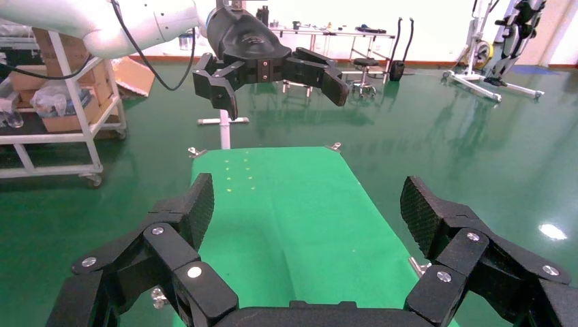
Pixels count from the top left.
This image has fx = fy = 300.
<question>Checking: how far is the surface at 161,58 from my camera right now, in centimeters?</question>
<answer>Approximately 398.4 cm</answer>
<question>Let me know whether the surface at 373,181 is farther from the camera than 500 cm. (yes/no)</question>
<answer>No</answer>
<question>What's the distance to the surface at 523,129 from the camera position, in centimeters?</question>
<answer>Approximately 302.1 cm</answer>
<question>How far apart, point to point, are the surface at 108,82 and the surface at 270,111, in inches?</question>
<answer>Approximately 62.2 in</answer>
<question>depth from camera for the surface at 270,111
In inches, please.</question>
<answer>Approximately 129.6 in</answer>
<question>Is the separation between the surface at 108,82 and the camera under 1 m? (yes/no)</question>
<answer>No</answer>
